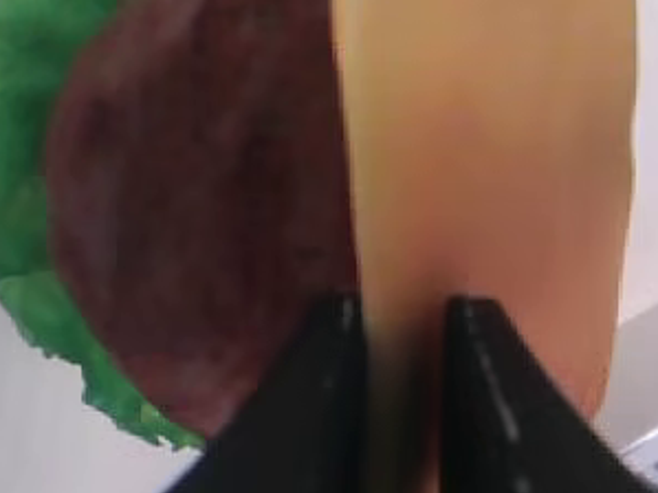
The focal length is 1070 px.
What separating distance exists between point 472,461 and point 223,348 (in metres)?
0.060

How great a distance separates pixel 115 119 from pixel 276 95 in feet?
0.076

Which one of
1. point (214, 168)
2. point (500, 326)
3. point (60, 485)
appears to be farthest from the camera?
point (60, 485)

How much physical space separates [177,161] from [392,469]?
5.4 centimetres

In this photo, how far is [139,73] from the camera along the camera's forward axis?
0.148 metres

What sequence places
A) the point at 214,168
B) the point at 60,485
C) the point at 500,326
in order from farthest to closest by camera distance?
the point at 60,485 > the point at 214,168 > the point at 500,326

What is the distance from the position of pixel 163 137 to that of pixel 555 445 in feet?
0.257

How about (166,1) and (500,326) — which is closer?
(500,326)

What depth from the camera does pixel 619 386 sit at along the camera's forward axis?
0.245m

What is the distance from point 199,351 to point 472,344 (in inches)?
2.26

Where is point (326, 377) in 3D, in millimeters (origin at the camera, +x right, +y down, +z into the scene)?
(0, 11, 99)

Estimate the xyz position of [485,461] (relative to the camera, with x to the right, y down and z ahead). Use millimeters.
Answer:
(13, 17, 90)

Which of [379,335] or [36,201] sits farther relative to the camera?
[36,201]

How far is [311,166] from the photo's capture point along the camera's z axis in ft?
0.470

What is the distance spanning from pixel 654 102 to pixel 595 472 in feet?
0.536

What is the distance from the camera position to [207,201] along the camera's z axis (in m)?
0.147

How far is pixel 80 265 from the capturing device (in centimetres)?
15.9

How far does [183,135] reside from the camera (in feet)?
0.480

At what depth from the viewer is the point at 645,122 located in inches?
9.16

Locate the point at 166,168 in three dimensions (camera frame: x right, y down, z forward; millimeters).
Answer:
(-22, -11, 148)

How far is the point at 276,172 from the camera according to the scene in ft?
0.472

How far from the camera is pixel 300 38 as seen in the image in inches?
5.61

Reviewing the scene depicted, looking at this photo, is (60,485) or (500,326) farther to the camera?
(60,485)
